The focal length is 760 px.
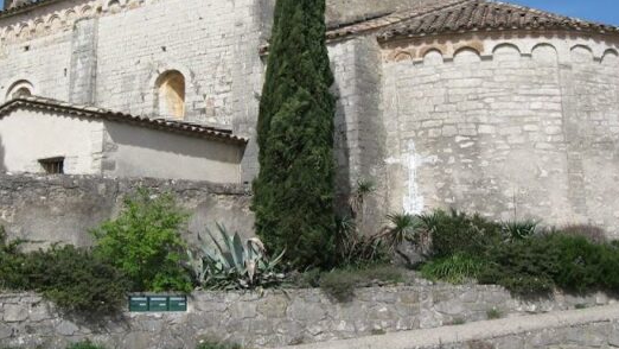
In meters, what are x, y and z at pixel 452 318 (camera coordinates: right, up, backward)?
(2.46, -2.48, -13.58)

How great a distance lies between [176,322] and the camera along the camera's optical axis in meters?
11.6

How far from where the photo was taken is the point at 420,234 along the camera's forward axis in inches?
617

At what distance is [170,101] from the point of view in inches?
849

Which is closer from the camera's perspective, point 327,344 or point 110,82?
point 327,344

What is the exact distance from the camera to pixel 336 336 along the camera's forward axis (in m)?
12.8

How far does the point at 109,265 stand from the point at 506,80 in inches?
377

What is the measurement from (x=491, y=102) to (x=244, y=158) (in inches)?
235

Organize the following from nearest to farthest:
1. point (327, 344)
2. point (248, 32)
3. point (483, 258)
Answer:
1. point (327, 344)
2. point (483, 258)
3. point (248, 32)

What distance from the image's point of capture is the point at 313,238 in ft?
45.2

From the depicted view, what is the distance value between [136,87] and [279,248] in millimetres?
9769

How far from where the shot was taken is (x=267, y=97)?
15.0m

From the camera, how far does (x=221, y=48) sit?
20.3m

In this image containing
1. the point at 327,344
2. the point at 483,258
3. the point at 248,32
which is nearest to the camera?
the point at 327,344

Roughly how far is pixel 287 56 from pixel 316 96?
39.9 inches

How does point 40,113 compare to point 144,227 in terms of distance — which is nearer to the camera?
point 144,227

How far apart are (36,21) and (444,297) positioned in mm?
16805

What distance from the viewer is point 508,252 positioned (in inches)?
569

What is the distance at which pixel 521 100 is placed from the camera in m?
16.7

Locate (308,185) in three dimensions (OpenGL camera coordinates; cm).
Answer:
(-2, -20, -1398)

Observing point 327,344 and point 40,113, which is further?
point 40,113

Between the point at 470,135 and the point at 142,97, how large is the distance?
9.62m

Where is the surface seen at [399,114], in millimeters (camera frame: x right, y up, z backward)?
(2028, 1374, -17512)
